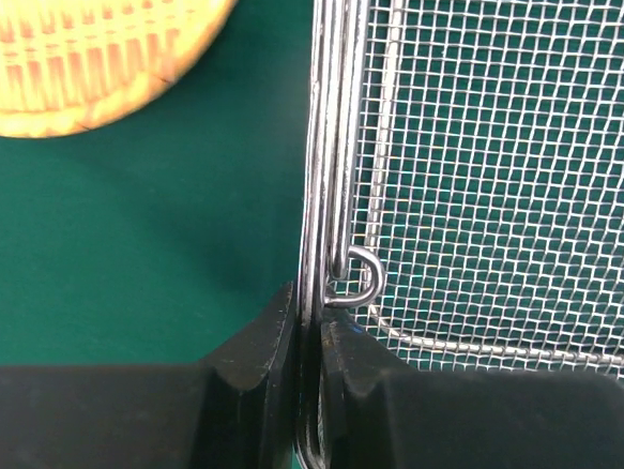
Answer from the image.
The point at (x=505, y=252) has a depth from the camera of 16.9 cm.
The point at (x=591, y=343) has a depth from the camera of 17.8 cm.
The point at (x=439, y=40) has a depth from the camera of 14.8 cm.
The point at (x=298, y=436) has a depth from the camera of 11.8 cm.
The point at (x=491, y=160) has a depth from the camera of 15.9 cm.
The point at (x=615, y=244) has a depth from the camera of 16.4 cm.
